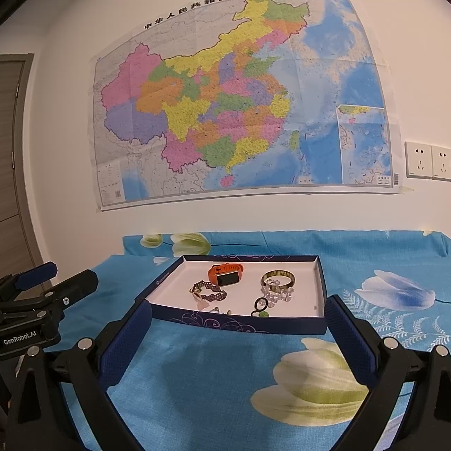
Operator: the orange-strapped smartwatch how wide
Report lengths in cm. A rough figure will do. Leave out the unit.
Robot: 6
